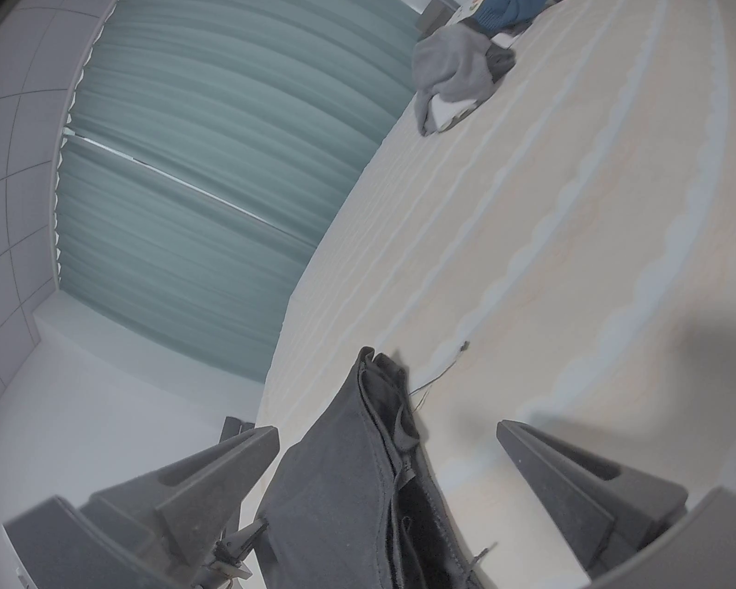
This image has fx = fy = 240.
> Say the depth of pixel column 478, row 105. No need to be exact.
About 29 centimeters.
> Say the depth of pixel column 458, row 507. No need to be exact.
About 10 centimeters.
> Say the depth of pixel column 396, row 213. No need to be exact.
About 39 centimeters.
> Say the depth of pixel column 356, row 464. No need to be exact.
About 16 centimeters.
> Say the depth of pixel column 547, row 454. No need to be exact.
About 5 centimeters.
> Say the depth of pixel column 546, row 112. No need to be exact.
About 16 centimeters.
